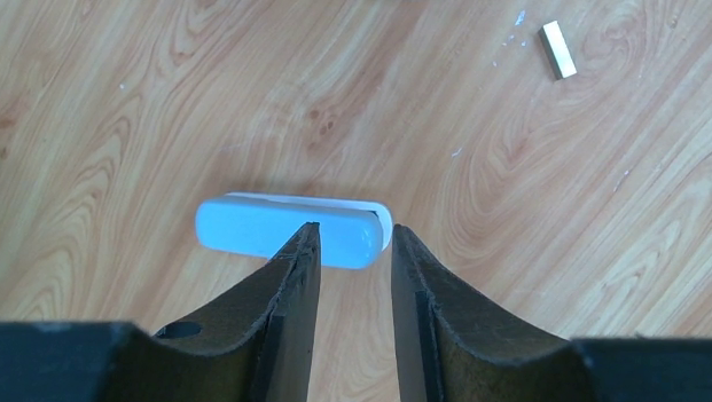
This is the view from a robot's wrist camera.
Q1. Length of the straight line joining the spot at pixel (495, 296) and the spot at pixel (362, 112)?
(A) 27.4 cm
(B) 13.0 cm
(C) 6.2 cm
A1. B

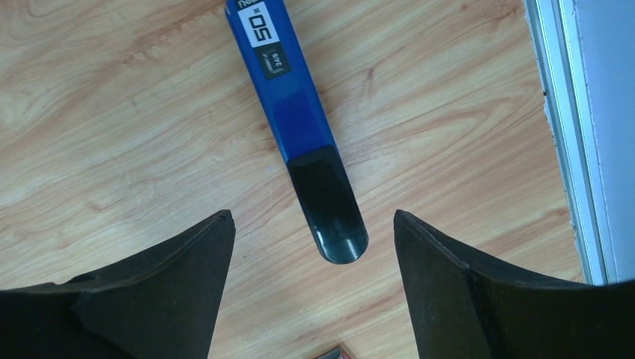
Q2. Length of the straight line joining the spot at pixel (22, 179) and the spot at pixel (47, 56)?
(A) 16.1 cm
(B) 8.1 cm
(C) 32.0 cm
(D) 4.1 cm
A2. B

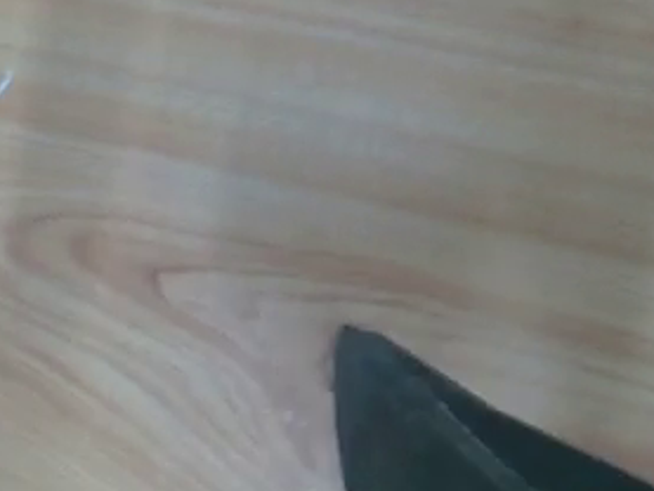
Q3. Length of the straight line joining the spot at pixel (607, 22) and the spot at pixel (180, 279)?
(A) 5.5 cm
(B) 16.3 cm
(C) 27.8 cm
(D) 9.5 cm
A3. D

